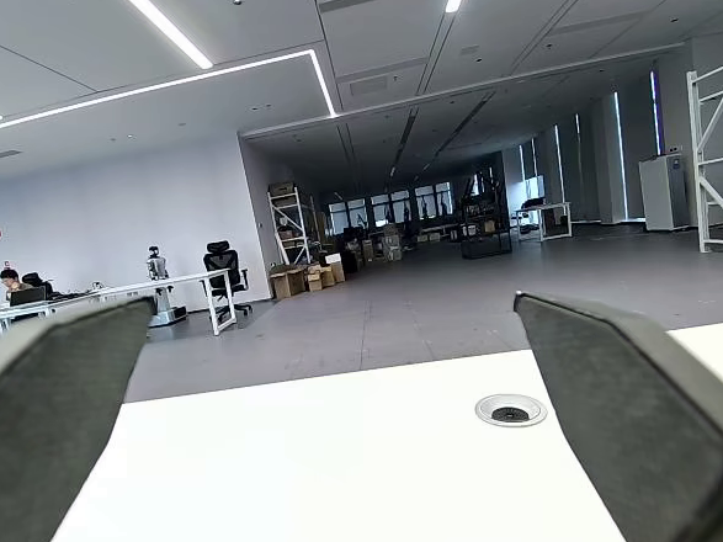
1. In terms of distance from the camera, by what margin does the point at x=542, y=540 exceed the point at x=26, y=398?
15.6 cm
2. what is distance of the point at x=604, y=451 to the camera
6.5 cm
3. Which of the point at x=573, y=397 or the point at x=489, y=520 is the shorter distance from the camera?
the point at x=573, y=397
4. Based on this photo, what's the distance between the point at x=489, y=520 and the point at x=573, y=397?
21.9 cm
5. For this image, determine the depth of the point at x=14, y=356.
5.9 cm
